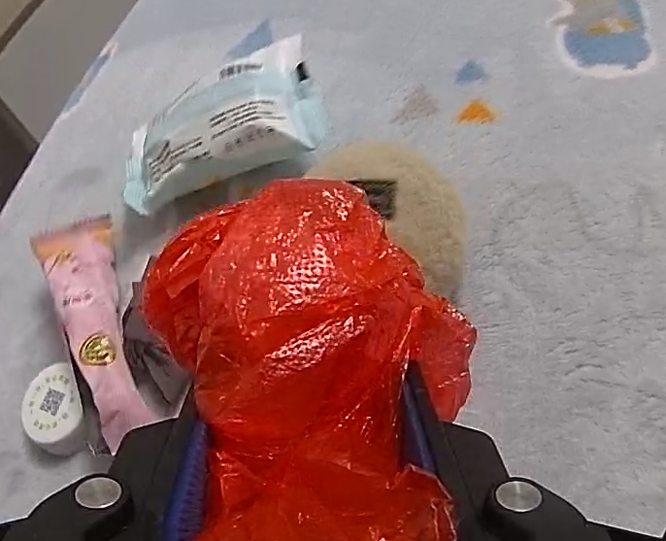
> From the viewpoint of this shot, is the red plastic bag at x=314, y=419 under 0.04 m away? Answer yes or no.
no
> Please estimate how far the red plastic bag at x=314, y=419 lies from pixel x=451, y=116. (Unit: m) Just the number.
0.200
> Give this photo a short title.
Gripper holding crinkled plastic
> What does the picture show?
A gripper holds a red plastic bag above a pale fleecy blanket with a few small items lying on it.
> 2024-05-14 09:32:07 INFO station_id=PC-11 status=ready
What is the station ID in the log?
PC-11
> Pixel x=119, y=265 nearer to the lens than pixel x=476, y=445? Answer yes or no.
no
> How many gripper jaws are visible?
There are two gripper jaws visible.
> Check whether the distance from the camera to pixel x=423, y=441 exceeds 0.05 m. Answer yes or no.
yes
